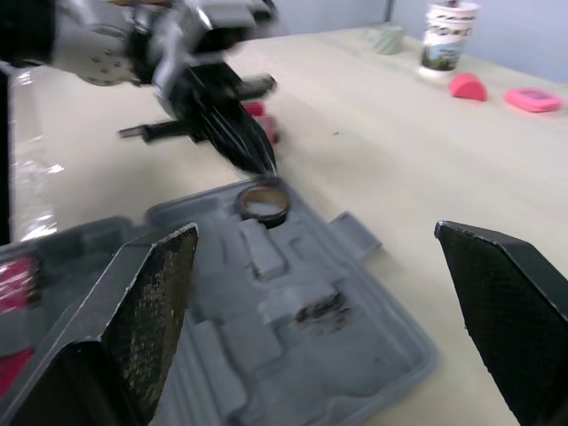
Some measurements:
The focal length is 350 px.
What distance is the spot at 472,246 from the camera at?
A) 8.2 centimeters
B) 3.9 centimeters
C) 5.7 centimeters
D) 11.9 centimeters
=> A
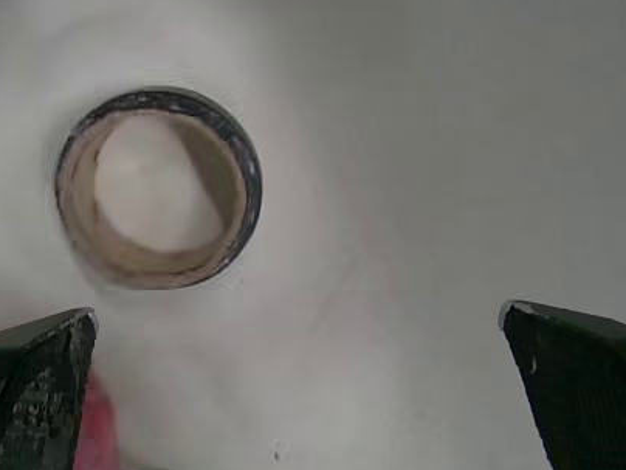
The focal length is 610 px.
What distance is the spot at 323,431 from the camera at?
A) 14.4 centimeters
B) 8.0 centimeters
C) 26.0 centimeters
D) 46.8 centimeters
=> A
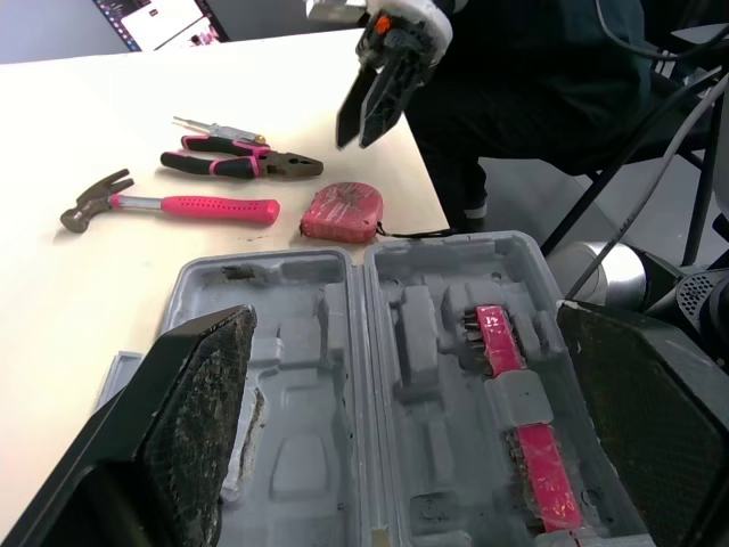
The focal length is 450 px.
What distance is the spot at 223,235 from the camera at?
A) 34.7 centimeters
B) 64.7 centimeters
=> A
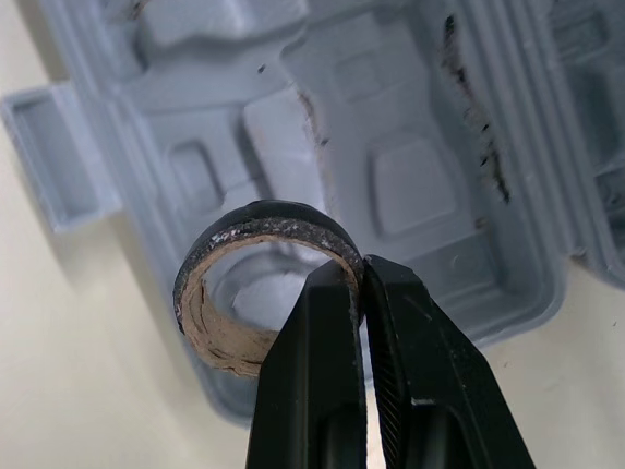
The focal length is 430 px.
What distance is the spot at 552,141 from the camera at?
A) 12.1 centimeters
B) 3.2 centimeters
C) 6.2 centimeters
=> A
